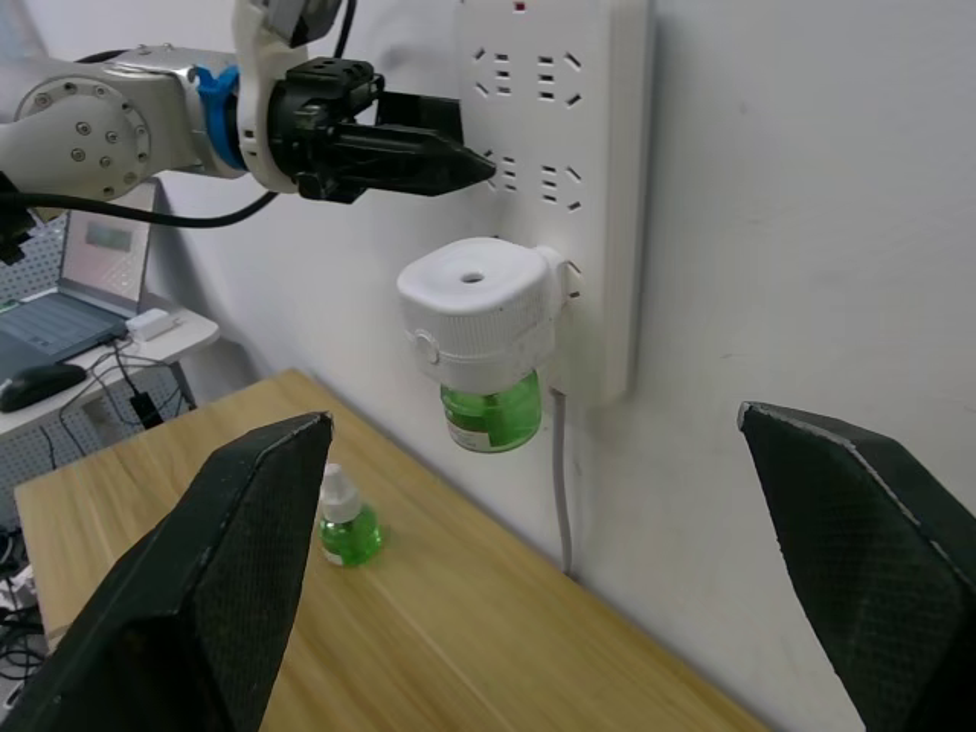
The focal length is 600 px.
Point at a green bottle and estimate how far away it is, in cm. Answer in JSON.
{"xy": [496, 423], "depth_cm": 27.0}
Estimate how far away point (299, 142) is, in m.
0.27
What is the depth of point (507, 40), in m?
0.24
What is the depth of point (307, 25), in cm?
27.2
